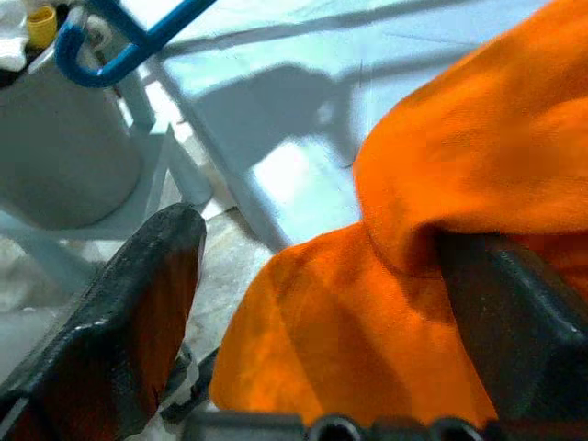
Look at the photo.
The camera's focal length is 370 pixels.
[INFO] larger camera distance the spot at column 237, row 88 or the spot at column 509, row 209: spot at column 237, row 88
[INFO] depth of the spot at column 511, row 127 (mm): 88
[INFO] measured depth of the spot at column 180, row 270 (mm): 82
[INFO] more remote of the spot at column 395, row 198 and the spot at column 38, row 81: spot at column 38, row 81
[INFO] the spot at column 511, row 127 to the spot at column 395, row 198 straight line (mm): 31
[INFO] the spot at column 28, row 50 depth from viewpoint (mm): 436
